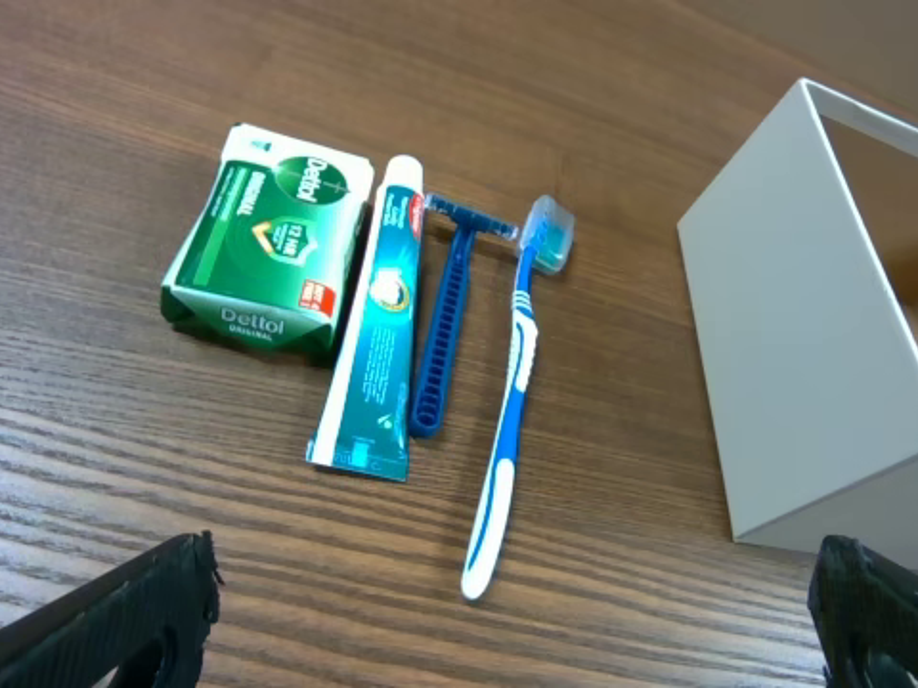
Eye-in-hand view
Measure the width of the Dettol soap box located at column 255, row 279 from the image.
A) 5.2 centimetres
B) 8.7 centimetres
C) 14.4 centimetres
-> A
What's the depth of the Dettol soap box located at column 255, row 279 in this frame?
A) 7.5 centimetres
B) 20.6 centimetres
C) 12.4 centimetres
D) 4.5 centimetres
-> B
